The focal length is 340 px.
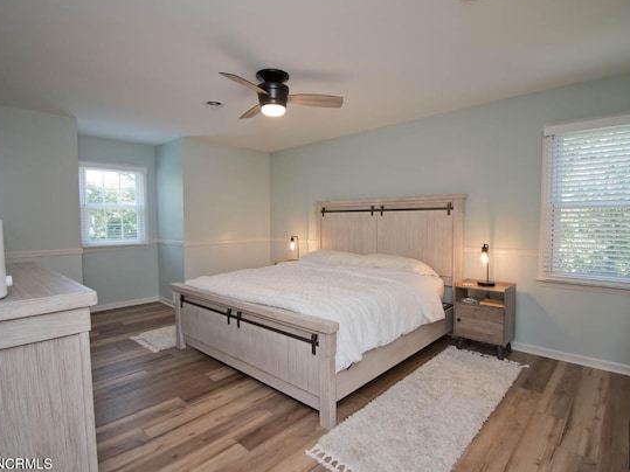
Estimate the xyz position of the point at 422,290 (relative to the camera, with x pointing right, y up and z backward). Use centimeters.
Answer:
(104, -53, -330)

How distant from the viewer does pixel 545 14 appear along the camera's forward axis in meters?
2.04

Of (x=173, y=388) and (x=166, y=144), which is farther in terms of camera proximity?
(x=166, y=144)

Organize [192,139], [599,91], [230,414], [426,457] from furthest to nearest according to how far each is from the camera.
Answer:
[192,139] > [599,91] > [230,414] > [426,457]

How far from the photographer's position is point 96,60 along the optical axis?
266 cm

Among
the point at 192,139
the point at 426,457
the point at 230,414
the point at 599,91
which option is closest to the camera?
the point at 426,457

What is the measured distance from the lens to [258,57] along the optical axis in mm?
2577

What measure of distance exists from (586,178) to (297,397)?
10.3 feet

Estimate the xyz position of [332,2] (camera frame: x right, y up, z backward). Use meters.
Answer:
(0.10, 1.33, -1.96)

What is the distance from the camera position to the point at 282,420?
7.83 feet

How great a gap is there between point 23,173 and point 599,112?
593 centimetres

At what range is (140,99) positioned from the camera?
350 cm

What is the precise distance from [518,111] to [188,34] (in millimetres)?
3095

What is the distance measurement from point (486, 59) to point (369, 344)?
234 centimetres

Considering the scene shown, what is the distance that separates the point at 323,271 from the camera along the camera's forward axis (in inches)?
156

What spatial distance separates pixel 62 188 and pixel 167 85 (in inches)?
86.2

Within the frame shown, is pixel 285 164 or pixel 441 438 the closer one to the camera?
pixel 441 438

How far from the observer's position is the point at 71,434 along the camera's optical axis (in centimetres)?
111

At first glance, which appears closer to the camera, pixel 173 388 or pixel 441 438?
pixel 441 438

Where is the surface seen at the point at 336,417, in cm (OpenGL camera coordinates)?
(15, -124, -234)

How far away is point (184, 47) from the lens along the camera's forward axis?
96.2 inches

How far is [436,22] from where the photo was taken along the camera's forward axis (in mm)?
2132

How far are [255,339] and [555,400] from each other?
7.70 ft
